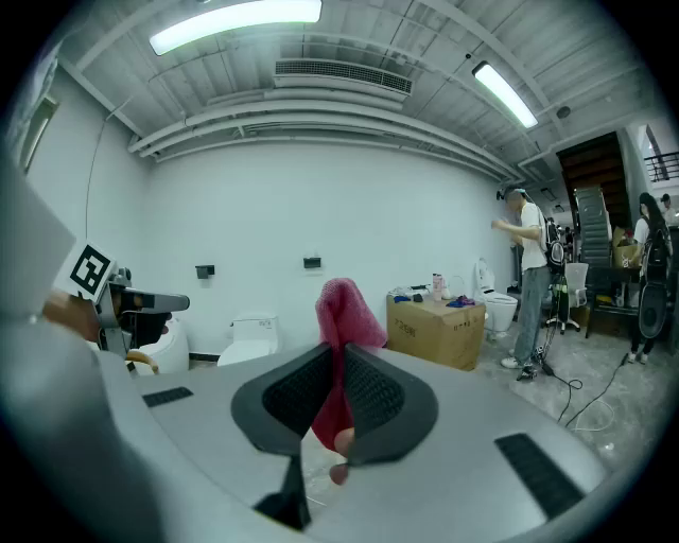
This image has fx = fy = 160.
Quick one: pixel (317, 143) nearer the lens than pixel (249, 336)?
Nope.
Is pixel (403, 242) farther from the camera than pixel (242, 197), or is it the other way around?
Pixel (403, 242).
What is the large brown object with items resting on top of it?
It is a cardboard box.
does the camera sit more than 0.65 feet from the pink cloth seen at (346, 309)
Nope.
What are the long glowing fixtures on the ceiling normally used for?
Lighting the room.
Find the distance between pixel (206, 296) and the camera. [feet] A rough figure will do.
About 4 feet.
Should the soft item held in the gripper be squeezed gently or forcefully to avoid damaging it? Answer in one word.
Gently
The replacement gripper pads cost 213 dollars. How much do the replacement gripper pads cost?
213 dollars
